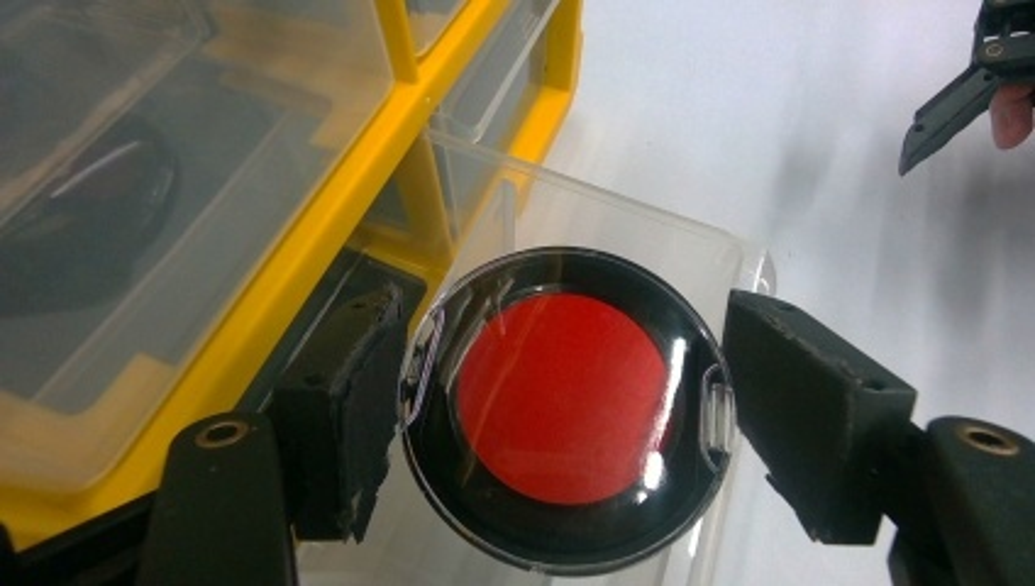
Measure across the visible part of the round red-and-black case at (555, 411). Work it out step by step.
Real size ≈ 4.9 cm
Edges: (401, 411), (711, 411)
Size in pixels = 711 − 401 = 310 px
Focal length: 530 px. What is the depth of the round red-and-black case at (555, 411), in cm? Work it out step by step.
Depth = focal length × real size / size in pixels = 530 × 4.9 / 310 = 8.4 cm
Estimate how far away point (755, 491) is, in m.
0.210
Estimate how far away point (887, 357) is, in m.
0.236
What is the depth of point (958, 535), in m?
0.053
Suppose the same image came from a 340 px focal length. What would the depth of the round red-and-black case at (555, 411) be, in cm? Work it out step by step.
Depth = focal length × real size / size in pixels = 340 × 4.9 / 310 = 5.4 cm
